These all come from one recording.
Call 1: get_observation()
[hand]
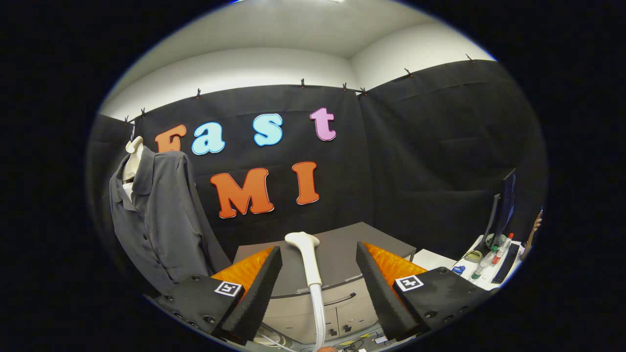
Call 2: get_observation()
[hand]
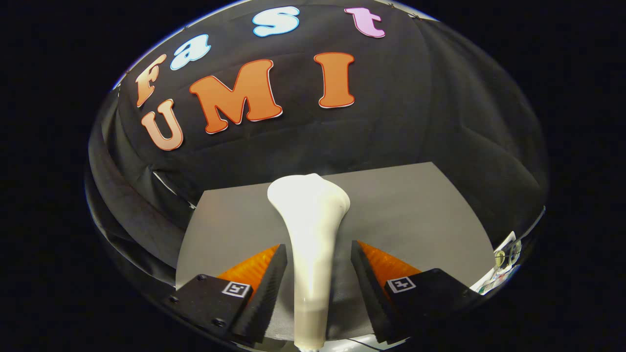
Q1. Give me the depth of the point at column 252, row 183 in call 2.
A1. Estimated at 35.1 in.

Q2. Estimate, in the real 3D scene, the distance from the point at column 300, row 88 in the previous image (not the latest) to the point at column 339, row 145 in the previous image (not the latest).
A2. About 25.6 in, straight-line.

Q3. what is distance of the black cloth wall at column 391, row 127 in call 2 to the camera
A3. Somewhere near 30.5 in.

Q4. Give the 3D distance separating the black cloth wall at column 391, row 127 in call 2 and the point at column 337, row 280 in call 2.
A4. The distance is about 34.6 in.

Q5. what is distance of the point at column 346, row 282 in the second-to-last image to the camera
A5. I'd say 12.2 in.

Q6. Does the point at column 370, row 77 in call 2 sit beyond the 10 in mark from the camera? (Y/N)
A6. Y.

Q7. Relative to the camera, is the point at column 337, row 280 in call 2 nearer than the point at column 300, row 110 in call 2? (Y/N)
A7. Y.

